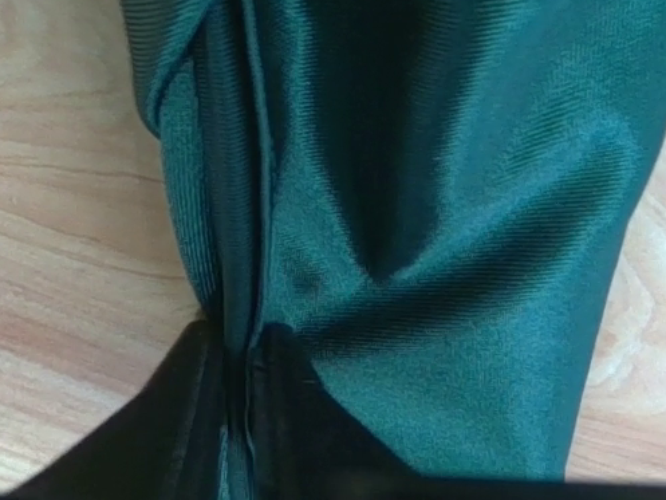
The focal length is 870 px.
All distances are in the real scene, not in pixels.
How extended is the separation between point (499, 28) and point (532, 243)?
4.3 cm

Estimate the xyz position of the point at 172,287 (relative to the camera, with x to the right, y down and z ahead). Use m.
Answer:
(-0.027, 0.006, 0.142)

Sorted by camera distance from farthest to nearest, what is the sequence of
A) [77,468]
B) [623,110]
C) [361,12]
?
[623,110] > [361,12] > [77,468]

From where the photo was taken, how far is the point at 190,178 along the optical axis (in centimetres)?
12.6

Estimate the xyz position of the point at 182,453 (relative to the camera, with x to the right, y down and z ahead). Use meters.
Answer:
(-0.016, 0.021, 0.090)

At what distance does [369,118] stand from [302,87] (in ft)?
0.038

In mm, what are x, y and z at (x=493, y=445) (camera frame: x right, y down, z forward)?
(32, 39, 178)

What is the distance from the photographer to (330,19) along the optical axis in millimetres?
124

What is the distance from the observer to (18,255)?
12.8cm

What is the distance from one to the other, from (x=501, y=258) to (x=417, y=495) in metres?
0.122

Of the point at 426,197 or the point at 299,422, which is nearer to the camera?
the point at 299,422

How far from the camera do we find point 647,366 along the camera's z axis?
202 millimetres

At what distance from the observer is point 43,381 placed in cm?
14.3

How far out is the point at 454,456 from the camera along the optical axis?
0.583 ft

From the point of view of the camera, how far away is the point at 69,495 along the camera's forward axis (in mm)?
76

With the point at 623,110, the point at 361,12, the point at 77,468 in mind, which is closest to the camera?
the point at 77,468

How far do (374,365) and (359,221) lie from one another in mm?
31

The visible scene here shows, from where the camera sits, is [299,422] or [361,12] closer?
[299,422]

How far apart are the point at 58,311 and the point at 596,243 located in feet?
0.309

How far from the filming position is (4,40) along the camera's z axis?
0.109 meters

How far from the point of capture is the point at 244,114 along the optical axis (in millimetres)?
123

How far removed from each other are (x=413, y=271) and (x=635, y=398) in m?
0.084
